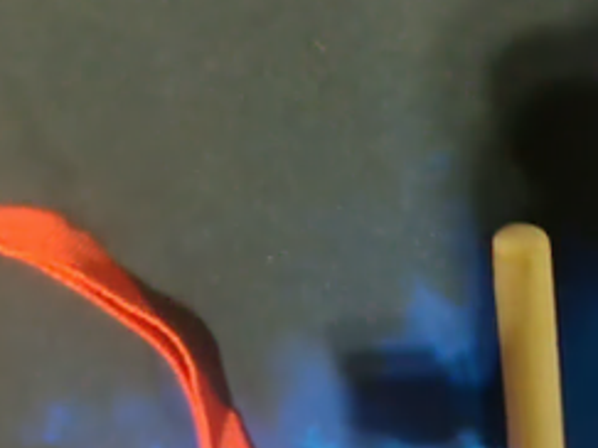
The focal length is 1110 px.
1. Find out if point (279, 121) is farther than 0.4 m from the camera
No.
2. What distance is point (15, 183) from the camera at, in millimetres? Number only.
302
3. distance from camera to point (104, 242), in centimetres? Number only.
30.3
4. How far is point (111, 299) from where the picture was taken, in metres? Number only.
0.285
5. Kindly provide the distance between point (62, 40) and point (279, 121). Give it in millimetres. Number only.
59
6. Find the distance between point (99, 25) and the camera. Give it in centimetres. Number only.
29.2
